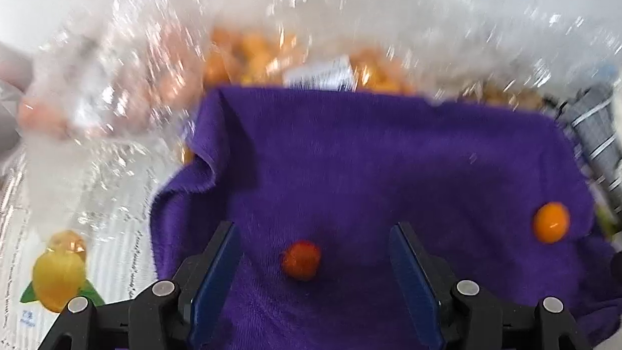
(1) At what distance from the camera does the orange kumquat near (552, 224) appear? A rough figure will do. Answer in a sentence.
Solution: Seen from the camera, the orange kumquat near (552, 224) lies at a depth of 18 cm.
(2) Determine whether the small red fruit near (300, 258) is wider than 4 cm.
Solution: No.
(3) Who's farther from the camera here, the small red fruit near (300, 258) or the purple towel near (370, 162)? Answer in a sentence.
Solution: In terms of distance to the camera, between the small red fruit near (300, 258) and the purple towel near (370, 162) the larger belongs to the purple towel.
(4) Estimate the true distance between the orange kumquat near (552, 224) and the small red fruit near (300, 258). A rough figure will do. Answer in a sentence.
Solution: The orange kumquat near (552, 224) and the small red fruit near (300, 258) sit about 19 cm from each other.
